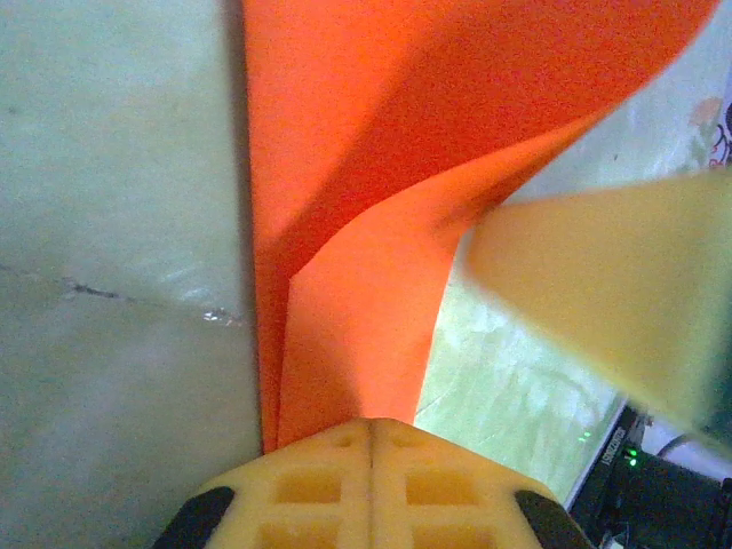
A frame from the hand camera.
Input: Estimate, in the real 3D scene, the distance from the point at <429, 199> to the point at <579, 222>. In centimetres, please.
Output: 2.8 centimeters
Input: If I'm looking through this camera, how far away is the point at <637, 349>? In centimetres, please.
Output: 6.1 centimeters
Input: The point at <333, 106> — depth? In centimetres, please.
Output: 6.7 centimeters
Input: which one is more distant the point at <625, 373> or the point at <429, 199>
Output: The point at <429, 199>
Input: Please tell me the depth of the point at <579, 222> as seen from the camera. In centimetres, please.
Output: 6.7 centimeters
